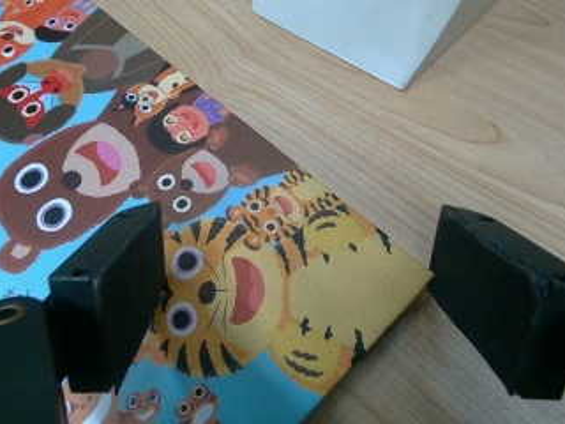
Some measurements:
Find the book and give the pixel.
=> x=64, y=159
